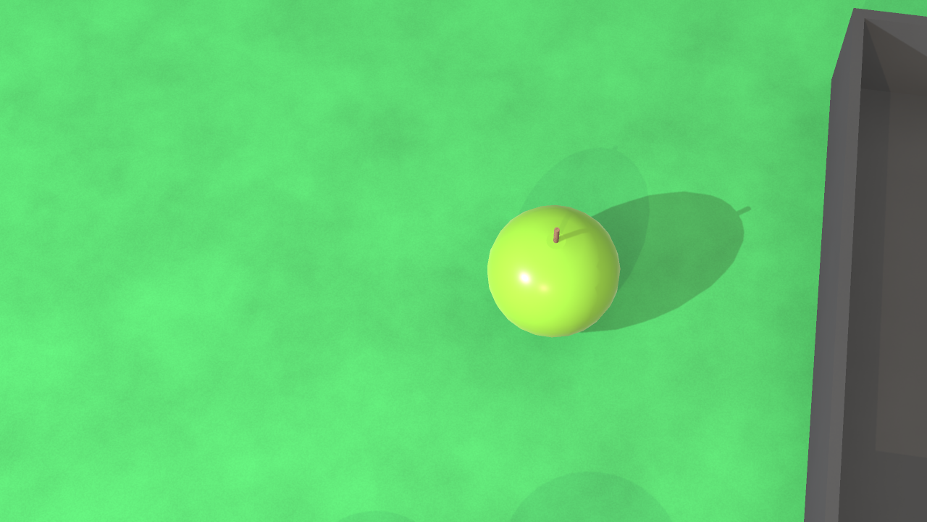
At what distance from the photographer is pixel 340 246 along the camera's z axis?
2.837ft

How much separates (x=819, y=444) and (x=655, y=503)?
0.079m

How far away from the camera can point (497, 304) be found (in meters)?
0.819

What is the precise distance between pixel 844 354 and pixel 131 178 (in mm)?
364

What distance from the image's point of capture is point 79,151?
0.892 meters

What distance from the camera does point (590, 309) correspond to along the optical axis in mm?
805

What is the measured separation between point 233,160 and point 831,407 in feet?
1.072

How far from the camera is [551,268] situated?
0.795 m

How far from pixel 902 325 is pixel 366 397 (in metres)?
0.259

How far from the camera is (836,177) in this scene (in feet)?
2.754

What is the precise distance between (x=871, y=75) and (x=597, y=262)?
198 mm

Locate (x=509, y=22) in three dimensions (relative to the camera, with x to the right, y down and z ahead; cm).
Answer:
(2.4, -12.6, 93.0)

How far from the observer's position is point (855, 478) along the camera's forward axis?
0.800 metres

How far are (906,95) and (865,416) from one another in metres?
0.185

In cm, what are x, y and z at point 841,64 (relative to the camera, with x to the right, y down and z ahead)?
(18.9, -9.8, 87.8)

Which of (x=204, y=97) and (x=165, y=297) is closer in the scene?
(x=165, y=297)

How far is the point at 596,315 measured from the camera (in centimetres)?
81.2

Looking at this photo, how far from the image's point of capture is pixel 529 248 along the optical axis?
0.799m

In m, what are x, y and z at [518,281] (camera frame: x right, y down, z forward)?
(0.025, 0.009, 0.799)

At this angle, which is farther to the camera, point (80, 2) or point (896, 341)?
point (80, 2)
